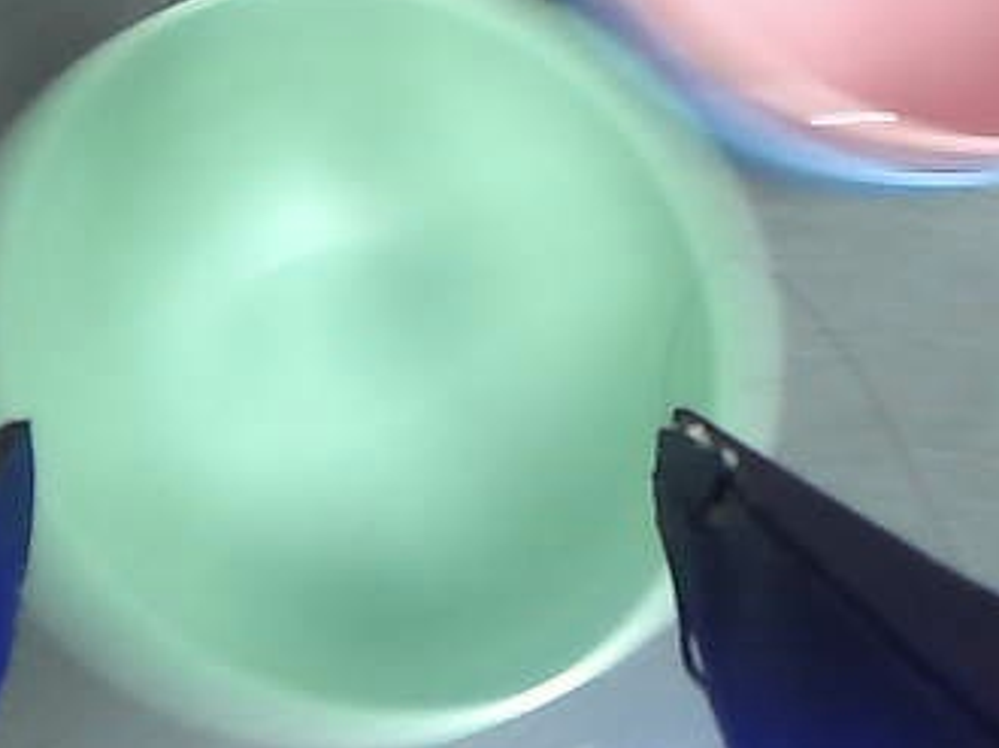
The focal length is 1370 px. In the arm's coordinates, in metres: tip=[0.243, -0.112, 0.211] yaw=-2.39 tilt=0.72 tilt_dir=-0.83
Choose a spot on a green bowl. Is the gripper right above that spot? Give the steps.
Green bowl: at (349, 274)
Spot straight below the gripper: (350, 630)
Gap right in the image ~ 0.000 m
Gap up in the image ~ 0.082 m
Image right, in the arm's axes = (cos(yaw), sin(yaw)) = (cos(-2.39), sin(-2.39)) = (-0.731, -0.683)
Image up, in the arm's axes = (-sin(yaw), cos(yaw)) = (0.683, -0.731)
Move = gap right * image right + gap up * image up = 0.000 * (-0.731, -0.683) + 0.082 * (0.683, -0.731) = (0.056, -0.060) m
Goal = tip + move = (0.243, -0.112) + (0.056, -0.060) = (0.299, -0.172) m
Distance to move = sqrt(0.056**2 + (-0.060)**2) = 0.082 m
Lined up (within 0.02 m)? 0.082 >= 0.02, so no
